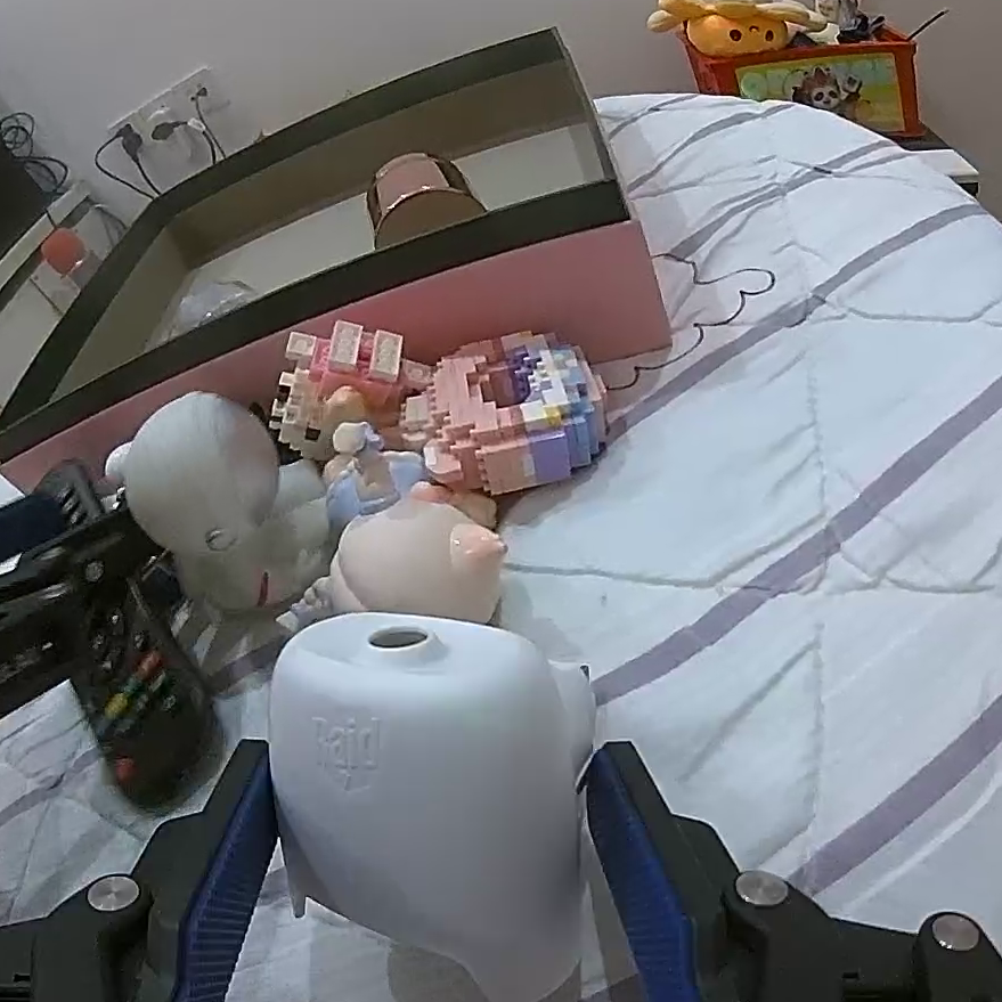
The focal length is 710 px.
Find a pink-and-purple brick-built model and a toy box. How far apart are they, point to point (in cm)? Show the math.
Pink-and-purple brick-built model: at (504, 415), depth ≈ 18.0 cm
Toy box: at (858, 81), depth ≈ 64.7 cm
Offset in the image plane ≈ 86.1 cm
Depth offset = 64.7 − 18.0 = 46.7 cm
Total distance = √(offset in the image plane² + depth offset²) = √(86.1² + 46.7²) = 97.9 cm
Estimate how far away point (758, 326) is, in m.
0.188
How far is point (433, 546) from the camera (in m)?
0.155
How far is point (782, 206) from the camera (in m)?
0.214
